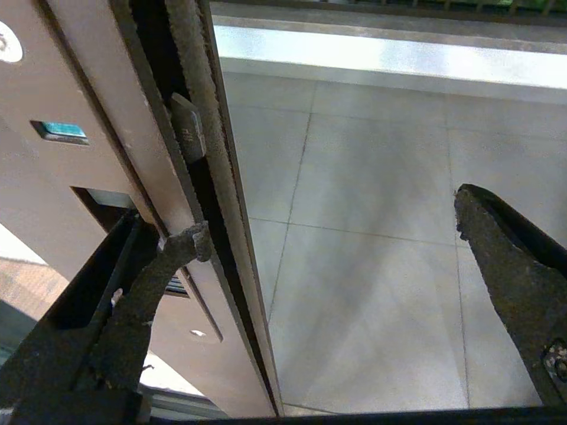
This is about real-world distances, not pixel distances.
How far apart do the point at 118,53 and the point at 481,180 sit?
1.62m

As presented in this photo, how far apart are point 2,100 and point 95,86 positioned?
1.97 inches

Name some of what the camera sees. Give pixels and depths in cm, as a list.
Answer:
- small green indicator [61,130]: 18.2 cm

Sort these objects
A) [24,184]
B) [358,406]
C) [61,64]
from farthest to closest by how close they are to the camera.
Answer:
[358,406] > [24,184] > [61,64]

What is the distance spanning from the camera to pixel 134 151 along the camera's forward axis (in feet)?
0.60

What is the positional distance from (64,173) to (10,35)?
0.258 ft

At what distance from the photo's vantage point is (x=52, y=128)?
0.598ft

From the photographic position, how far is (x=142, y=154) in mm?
184

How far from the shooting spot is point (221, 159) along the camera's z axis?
0.722 feet

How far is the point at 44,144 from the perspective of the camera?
0.608 feet

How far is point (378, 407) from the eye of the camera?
113.9 centimetres

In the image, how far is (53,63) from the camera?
147 mm

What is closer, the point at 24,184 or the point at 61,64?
the point at 61,64

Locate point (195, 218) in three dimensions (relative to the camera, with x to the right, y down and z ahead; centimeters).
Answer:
(-5.1, 0.3, 21.9)

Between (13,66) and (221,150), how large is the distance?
10.0 cm

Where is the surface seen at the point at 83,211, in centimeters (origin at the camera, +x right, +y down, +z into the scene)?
(-12.0, 0.0, 22.8)

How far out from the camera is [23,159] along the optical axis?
0.20m

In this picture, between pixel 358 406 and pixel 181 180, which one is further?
pixel 358 406
